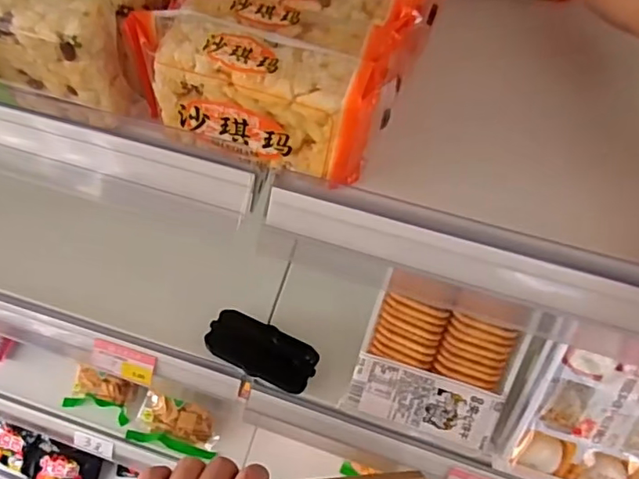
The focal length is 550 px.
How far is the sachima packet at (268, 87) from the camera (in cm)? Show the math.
Opposite edges: (126, 46), (377, 122)
True span ≈ 14.0 cm
Apparent span = √((377 − 126)² + (122 − 46)²) = 262 px
Depth = focal length × true span ÷ apparent span = 550 × 14.0 ÷ 262 = 29.4 cm
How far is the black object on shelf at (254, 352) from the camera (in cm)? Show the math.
Opposite edges: (209, 324), (313, 376)
True span ≈ 11.8 cm
Apparent span = √((313 − 209)² + (376 − 324)²) = 116 px
Depth = focal length × true span ÷ apparent span = 550 × 11.8 ÷ 116 = 55.9 cm
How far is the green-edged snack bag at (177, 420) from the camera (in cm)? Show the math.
Opposite edges: (128, 427), (215, 454)
True span ≈ 15.1 cm
Apparent span = √((215 − 128)² + (454 − 427)²) = 91 px
Depth = focal length × true span ÷ apparent span = 550 × 15.1 ÷ 91 = 91.3 cm
